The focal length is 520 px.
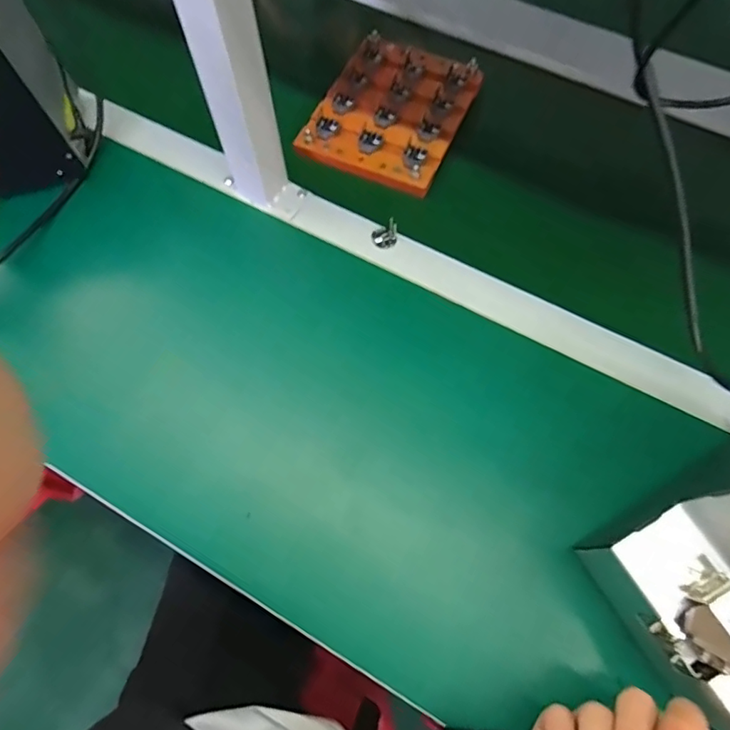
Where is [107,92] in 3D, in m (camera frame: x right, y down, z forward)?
(-0.380, -0.402, 0.767)

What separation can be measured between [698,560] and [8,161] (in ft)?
1.99

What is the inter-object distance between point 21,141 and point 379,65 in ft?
1.21

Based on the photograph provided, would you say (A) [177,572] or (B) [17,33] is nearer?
(B) [17,33]

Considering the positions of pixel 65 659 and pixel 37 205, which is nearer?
pixel 37 205

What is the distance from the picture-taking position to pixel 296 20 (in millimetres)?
1422

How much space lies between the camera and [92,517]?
1.04 metres

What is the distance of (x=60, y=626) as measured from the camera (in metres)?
0.97

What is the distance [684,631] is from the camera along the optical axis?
30.6 cm

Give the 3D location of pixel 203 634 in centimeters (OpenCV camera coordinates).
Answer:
(-16.3, 27.2, 52.6)

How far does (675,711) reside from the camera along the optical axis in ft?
0.97

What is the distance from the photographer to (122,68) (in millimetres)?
761

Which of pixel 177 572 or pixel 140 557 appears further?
pixel 140 557

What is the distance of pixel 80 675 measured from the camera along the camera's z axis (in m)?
0.94

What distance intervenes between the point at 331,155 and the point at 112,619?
3.097 feet

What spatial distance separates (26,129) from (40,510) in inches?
32.83

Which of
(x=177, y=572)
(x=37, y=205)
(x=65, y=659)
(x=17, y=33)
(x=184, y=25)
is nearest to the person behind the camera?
(x=184, y=25)

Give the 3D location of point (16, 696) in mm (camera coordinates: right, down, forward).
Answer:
(-610, 581, 912)

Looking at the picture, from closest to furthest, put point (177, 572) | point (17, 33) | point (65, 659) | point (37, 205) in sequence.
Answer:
point (17, 33), point (37, 205), point (177, 572), point (65, 659)

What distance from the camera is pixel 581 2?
31.52 inches

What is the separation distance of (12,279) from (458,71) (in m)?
0.52

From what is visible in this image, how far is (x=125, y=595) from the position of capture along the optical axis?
1010 millimetres

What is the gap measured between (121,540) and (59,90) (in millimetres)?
854
